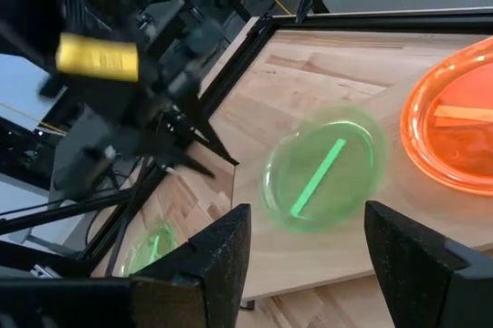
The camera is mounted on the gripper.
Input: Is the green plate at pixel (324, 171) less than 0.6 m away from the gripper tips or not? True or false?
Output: true
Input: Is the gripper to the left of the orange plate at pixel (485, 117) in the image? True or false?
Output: true
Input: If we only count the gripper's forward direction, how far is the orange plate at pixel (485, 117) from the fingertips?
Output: roughly 16.0 cm
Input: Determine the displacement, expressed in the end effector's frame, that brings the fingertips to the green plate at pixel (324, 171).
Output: right 4.0 cm, down 7.2 cm and forward 22.1 cm
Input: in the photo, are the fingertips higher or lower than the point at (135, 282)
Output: higher
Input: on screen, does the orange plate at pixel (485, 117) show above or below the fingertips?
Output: above
